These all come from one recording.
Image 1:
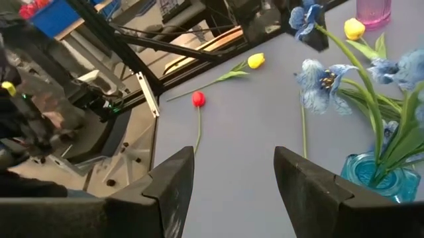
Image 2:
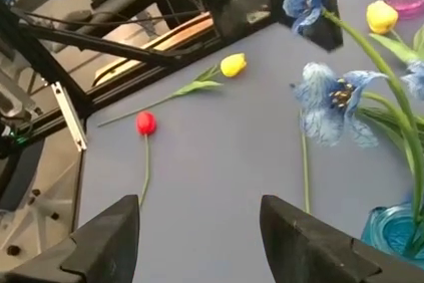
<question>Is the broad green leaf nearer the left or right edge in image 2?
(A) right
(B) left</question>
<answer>(A) right</answer>
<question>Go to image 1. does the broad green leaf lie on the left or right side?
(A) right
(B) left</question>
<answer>(A) right</answer>
